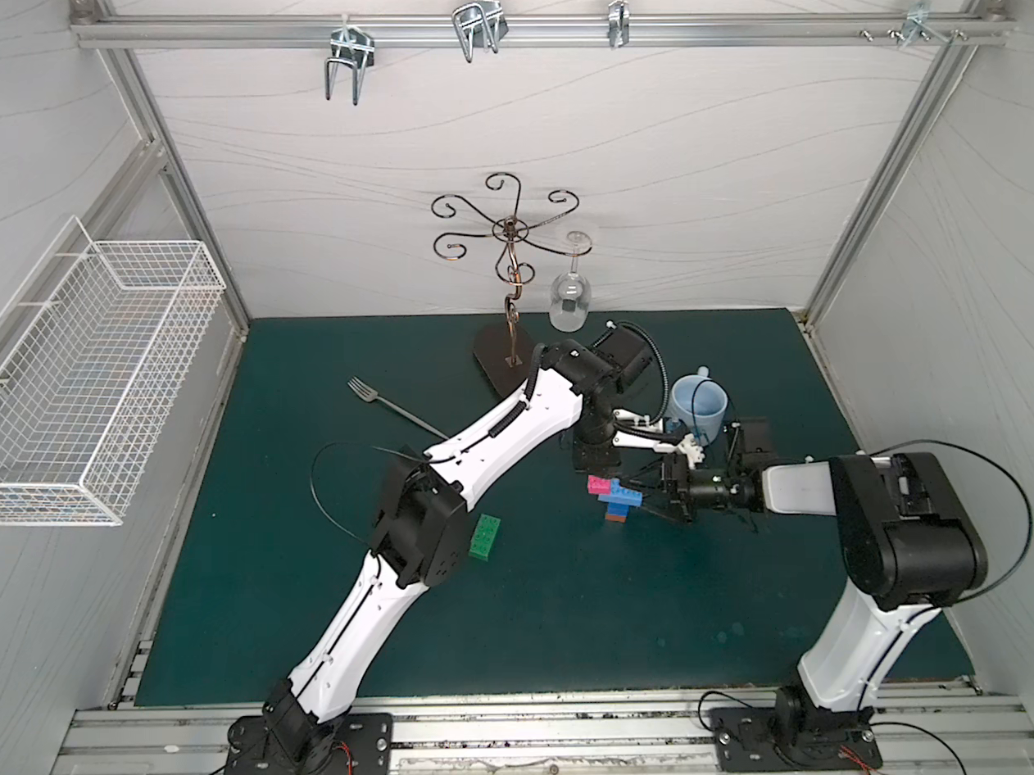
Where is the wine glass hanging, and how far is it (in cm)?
(571, 299), 99.6 cm
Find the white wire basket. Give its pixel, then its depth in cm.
(61, 404), 69.9 cm
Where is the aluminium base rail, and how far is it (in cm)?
(931, 731), 68.1 cm
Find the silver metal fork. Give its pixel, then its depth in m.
(363, 390), 1.133 m
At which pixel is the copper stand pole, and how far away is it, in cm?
(510, 233), 91.6 cm
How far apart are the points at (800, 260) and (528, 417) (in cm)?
81.1
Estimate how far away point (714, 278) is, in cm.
118.9
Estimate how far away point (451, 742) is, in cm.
76.7
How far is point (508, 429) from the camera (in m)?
0.61
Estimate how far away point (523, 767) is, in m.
0.74
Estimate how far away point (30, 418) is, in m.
0.67
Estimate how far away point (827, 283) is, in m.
1.19
